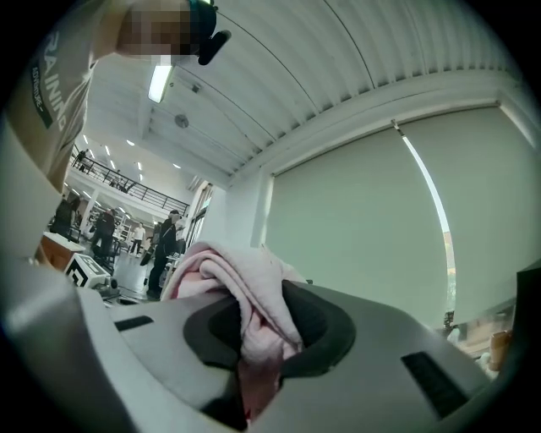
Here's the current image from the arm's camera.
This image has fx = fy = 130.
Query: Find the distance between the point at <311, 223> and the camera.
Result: 128 centimetres.
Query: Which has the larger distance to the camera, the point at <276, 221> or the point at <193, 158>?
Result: The point at <193, 158>.
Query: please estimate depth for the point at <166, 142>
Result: 182 centimetres.
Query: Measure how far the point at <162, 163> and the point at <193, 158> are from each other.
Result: 609 centimetres.
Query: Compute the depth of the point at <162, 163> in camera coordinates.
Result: 564 centimetres.
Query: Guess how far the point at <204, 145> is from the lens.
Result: 195 centimetres.
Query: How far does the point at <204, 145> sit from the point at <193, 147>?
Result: 28 centimetres.
